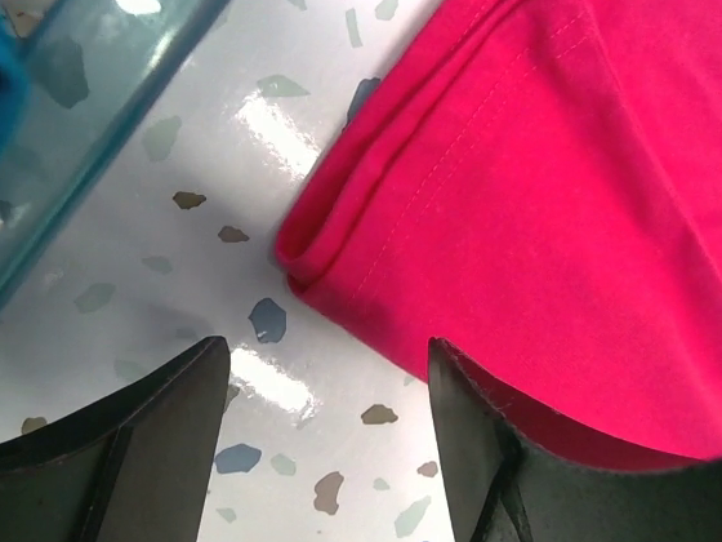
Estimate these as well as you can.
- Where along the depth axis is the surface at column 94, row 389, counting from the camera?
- 14.9 centimetres
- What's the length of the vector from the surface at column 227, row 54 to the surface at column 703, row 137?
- 19.6 centimetres
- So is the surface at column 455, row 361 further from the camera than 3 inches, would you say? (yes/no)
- yes
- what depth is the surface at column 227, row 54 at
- 13.7 centimetres
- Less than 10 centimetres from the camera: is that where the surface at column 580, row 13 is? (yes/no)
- no
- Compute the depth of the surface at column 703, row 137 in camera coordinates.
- 21.1 centimetres
